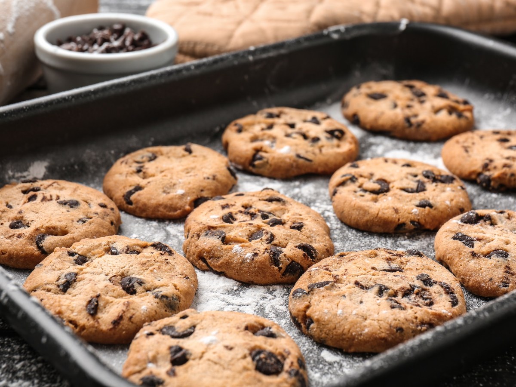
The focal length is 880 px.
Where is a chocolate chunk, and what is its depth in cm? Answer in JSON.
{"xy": [177, 333], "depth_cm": 37.1}
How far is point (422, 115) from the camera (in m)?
0.534
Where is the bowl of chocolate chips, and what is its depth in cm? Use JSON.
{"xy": [102, 48], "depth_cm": 52.8}
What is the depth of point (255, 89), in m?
0.548
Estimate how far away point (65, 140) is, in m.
0.478
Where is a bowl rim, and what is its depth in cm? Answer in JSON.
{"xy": [101, 18], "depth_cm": 56.7}
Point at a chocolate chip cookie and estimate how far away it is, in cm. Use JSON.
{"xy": [373, 298], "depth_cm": 39.3}
